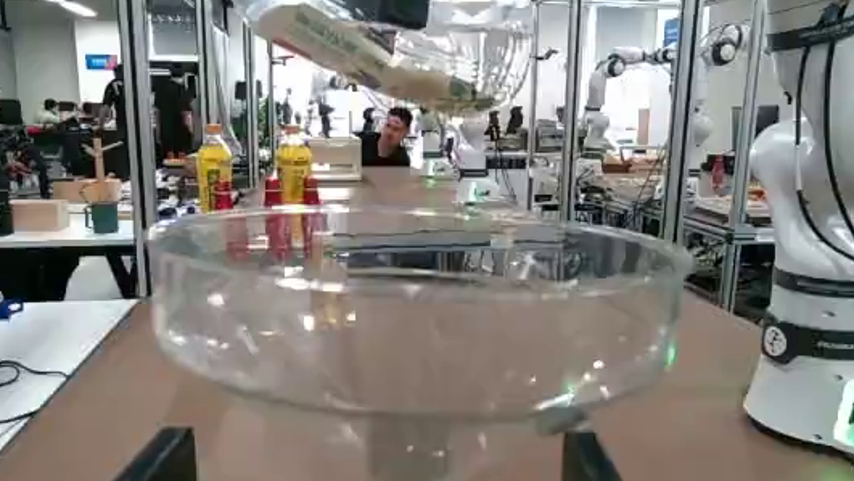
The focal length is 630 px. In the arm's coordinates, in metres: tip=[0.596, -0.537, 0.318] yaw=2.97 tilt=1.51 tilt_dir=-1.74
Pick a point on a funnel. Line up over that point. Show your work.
Funnel: pixel (414, 308)
Where the gripper would land: below the image
Offset right in the image ≈ 0.009 m
Offset up in the image ≈ -0.043 m, after correcting for the viewing angle (in raw pixels, the point is above the landing spot)
Image right, in the arm's axes = (cos(yaw), sin(yaw)) = (cos(2.97), sin(2.97)) = (-0.985, 0.171)
Image up, in the arm's axes = (-sin(yaw), cos(yaw)) = (-0.171, -0.985)
Move = offset right × image right + offset up × image up = 0.009 × (-0.985, 0.171) + (-0.043) × (-0.171, -0.985) = (-0.002, 0.044) m
Target = tip + move = (0.596, -0.537) + (-0.002, 0.044) = (0.594, -0.493) m
Length of the move = √((-0.002)² + 0.044²) = 0.044 m
Lined up already (within 0.02 m)? 0.044 ≥ 0.02, so no
